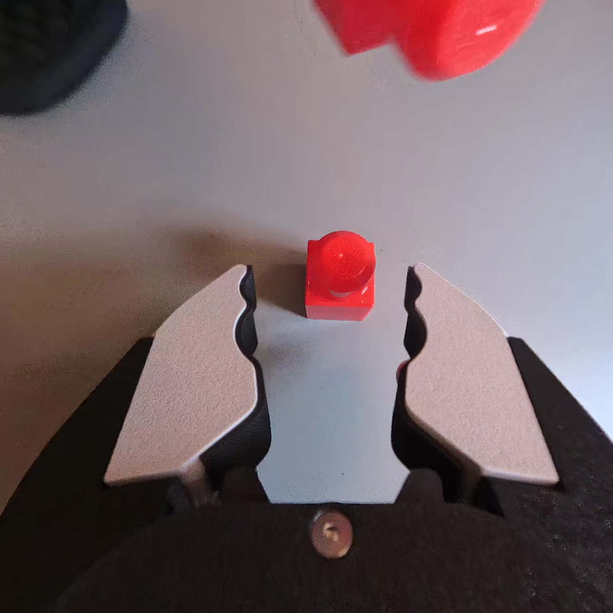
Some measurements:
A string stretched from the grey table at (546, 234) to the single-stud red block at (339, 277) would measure 0.149 m.
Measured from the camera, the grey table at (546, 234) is 0.198 m away.
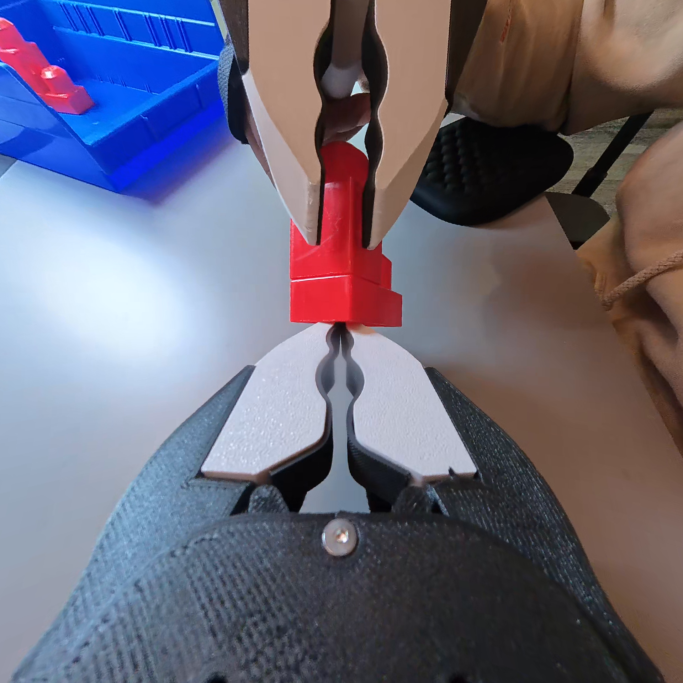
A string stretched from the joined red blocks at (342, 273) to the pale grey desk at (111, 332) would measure 0.195 m.
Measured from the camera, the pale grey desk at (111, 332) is 0.210 m away.
